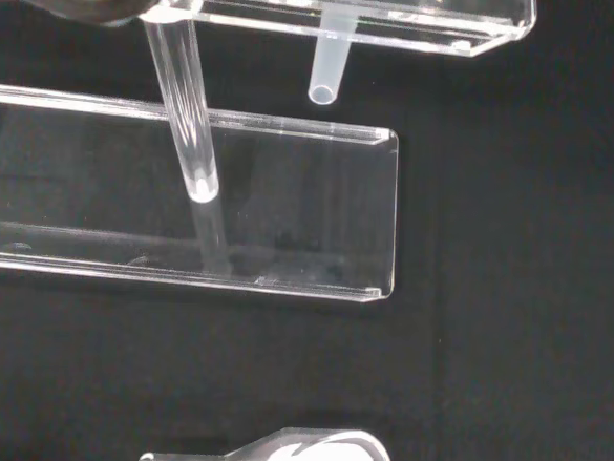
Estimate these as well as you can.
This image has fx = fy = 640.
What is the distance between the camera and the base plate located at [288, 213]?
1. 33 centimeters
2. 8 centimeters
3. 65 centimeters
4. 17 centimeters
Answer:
1
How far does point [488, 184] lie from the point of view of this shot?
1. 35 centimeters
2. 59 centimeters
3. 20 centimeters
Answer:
1
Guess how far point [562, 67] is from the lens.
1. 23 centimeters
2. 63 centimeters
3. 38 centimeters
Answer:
3
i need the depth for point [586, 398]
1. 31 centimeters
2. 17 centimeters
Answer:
1
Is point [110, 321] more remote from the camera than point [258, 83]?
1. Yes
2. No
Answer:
2
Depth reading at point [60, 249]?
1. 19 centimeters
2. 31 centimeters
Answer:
2
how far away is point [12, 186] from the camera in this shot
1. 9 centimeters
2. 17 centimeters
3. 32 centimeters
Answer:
3
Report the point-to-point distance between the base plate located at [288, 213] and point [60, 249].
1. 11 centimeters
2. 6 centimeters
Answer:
1
